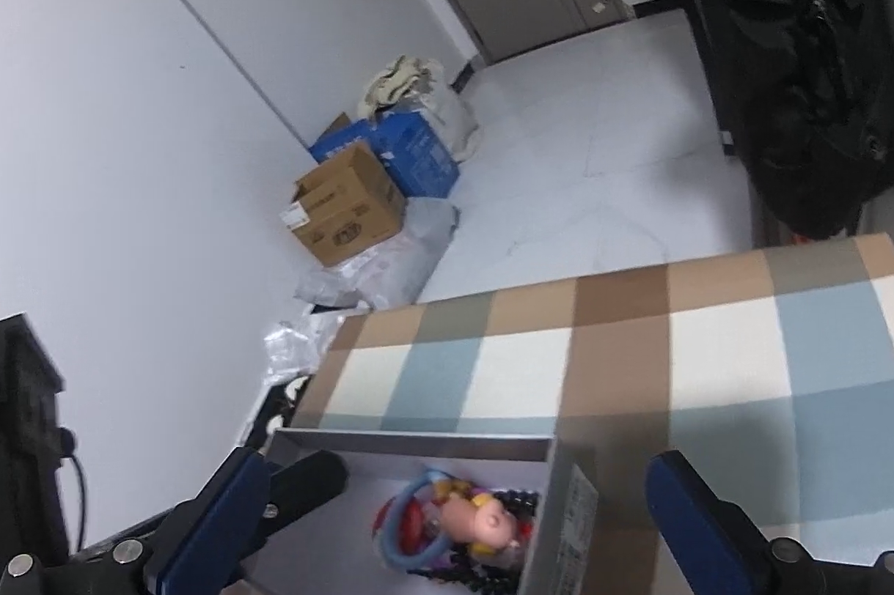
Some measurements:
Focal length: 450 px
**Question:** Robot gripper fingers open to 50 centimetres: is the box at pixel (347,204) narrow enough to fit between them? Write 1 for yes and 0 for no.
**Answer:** 1

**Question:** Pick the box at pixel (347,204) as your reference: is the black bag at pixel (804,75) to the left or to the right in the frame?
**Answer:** right

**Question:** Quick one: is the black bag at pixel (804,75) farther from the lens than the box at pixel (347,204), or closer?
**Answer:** closer

